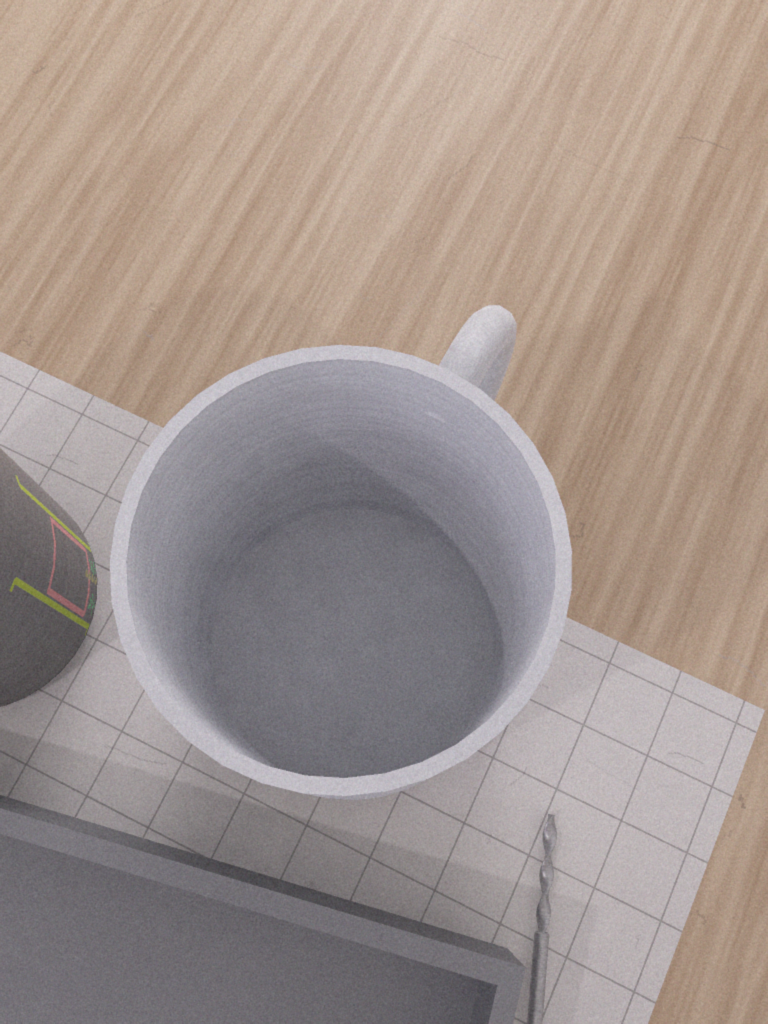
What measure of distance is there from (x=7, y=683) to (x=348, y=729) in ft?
0.298

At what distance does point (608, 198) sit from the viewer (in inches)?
13.27

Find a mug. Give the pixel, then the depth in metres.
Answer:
(344, 565), 0.298 metres

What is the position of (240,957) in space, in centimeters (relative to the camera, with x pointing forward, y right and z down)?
(26.9, -3.8, 11.7)

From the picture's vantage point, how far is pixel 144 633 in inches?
7.67

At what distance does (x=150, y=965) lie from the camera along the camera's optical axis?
269 mm

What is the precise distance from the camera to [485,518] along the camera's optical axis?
0.812 feet

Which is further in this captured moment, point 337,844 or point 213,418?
point 337,844

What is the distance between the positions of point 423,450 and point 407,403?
2.5cm

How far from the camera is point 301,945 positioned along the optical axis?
270mm

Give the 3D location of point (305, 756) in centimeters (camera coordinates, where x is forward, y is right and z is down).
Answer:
(28.3, -2.2, 6.7)

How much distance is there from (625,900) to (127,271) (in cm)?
23.9

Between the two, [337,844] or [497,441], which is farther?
[337,844]

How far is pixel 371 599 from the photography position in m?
0.295

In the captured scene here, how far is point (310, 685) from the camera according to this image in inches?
11.34

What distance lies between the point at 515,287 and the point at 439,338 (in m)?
0.030

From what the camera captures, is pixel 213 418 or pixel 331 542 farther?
pixel 331 542

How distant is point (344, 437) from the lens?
24.4cm
